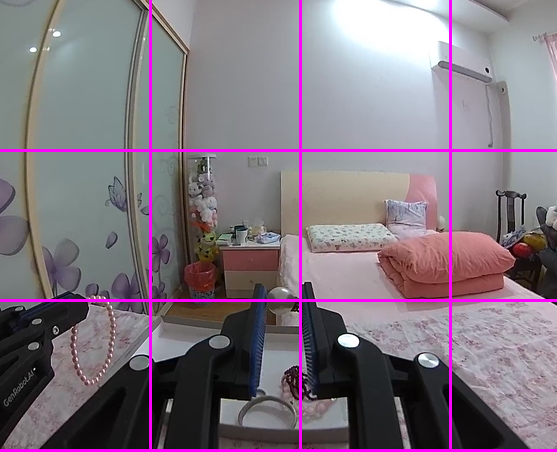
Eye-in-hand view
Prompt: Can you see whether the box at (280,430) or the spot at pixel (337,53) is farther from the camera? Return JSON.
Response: {"estimate": "spot at pixel (337,53)"}

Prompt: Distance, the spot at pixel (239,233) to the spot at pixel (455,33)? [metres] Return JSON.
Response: {"estimate_m": 3.30}

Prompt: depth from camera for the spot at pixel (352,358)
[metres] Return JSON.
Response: {"estimate_m": 0.07}

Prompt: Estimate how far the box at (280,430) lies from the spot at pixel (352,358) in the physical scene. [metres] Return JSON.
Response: {"estimate_m": 0.22}

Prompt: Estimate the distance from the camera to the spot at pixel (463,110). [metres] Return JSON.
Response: {"estimate_m": 2.09}

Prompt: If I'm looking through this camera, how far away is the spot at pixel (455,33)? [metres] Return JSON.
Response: {"estimate_m": 1.89}

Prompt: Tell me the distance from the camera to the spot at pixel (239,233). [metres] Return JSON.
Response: {"estimate_m": 2.13}

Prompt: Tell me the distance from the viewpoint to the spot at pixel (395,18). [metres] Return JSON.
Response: {"estimate_m": 1.91}

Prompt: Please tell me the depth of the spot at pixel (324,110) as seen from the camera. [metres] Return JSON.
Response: {"estimate_m": 2.16}

